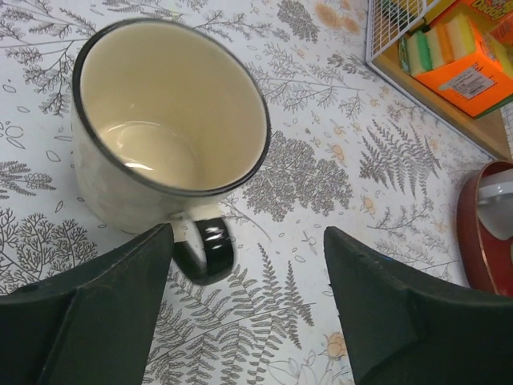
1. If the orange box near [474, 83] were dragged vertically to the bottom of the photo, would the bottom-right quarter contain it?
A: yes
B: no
A
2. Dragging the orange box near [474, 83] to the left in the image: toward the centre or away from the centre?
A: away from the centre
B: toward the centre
B
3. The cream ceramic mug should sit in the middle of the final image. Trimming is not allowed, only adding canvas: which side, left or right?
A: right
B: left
B
